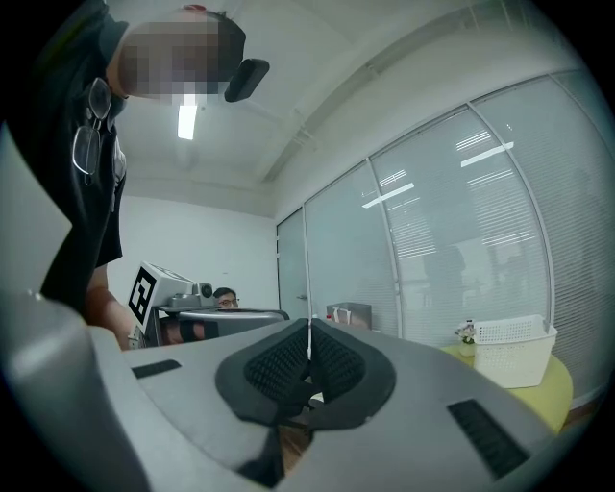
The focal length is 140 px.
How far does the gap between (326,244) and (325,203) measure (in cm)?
50.5

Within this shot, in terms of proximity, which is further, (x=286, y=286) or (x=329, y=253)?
(x=286, y=286)

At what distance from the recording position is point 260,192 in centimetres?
273.1

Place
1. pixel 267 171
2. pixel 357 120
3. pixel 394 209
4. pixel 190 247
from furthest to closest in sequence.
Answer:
pixel 267 171
pixel 190 247
pixel 357 120
pixel 394 209

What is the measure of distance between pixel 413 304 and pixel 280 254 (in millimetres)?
2089

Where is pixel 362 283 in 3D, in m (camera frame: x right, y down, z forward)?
(0.481, 0.348, 1.229)

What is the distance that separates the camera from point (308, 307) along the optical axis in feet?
5.680

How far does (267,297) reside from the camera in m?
2.312

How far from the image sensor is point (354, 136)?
1.403 meters

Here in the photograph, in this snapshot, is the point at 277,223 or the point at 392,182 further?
the point at 277,223

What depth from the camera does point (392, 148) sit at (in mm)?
1085

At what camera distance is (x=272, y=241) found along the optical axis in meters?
2.606

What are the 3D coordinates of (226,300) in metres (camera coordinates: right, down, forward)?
(-0.620, 0.416, 0.969)

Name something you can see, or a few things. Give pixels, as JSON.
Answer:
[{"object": "white slatted basket", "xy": [514, 351]}, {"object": "yellow-covered table", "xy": [553, 395]}]

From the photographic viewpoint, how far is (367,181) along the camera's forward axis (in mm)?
1273

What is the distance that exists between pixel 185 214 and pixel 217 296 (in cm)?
180.2

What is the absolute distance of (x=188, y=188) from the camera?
6.479 ft

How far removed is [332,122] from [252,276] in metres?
2.646
